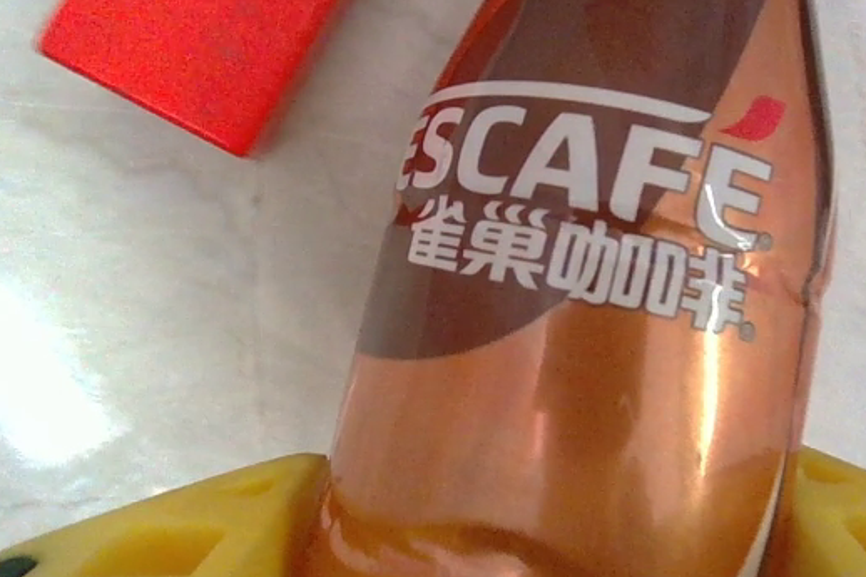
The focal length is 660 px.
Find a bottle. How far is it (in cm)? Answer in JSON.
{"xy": [569, 430], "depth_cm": 6.0}
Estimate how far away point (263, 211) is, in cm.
12.0
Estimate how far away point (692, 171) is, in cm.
6.5
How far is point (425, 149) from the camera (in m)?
0.07
